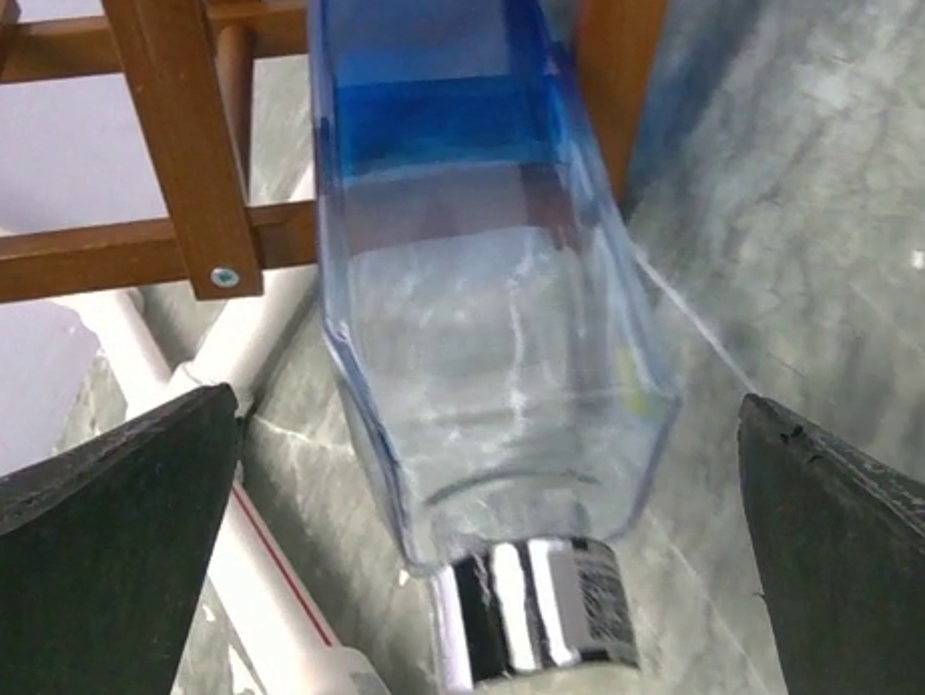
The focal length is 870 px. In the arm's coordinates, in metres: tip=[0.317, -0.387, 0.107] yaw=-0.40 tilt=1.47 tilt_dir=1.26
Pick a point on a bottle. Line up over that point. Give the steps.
Bottle: at (508, 390)
Spot straight below the gripper: (486, 412)
Gap right in the picture ≈ 0.004 m
Gap up in the picture ≈ 0.004 m
Picture right, in the arm's axes = (cos(yaw), sin(yaw)) = (cos(-0.40), sin(-0.40)) = (0.921, -0.389)
Picture up, in the arm's axes = (-sin(yaw), cos(yaw)) = (0.389, 0.921)
Move = gap right · picture right + gap up · picture up = 0.004 · (0.921, -0.389) + 0.004 · (0.389, 0.921) = (0.005, 0.002) m
New position = tip + move = (0.317, -0.387) + (0.005, 0.002) = (0.322, -0.385) m
Distance to move = √(0.005² + 0.002²) = 0.005 m
Lined up before the move (within 0.02 m)? 0.005 < 0.02, so yes
